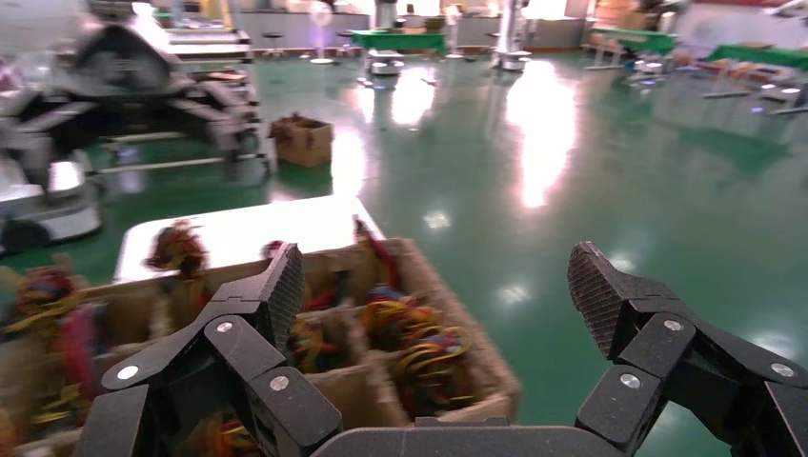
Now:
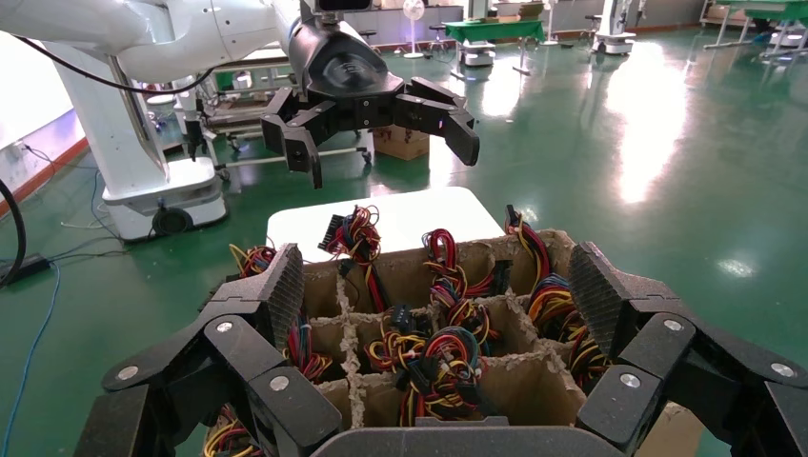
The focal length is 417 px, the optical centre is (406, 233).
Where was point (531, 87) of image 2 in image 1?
[437, 97]
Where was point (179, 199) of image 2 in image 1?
[33, 210]
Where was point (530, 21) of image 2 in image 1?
[433, 34]
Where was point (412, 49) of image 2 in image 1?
[319, 55]
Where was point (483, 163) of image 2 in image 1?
[390, 170]
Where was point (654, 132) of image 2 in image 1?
[544, 143]
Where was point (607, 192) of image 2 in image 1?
[502, 199]
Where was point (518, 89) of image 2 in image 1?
[425, 99]
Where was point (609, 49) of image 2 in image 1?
[507, 66]
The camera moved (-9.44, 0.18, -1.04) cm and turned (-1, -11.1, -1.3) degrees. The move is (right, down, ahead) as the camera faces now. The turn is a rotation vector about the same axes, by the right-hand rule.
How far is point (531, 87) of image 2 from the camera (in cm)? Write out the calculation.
In image 1: (437, 97)
Lens distortion: small
With the camera's turn undone = (437, 97) rotated by (1, 11.1, 1.3) degrees = (524, 86)
Parallax in x = 524 − 531 = -7 px, too small to triangulate
Estimated depth ≈ 469.1 cm
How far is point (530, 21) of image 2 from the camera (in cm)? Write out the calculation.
In image 1: (433, 34)
Lens distortion: small
With the camera's turn undone = (433, 34) rotated by (1, 11.1, 1.3) degrees = (522, 20)
Parallax in x = 522 − 530 = -8 px, too small to triangulate
Estimated depth ≈ 502.3 cm
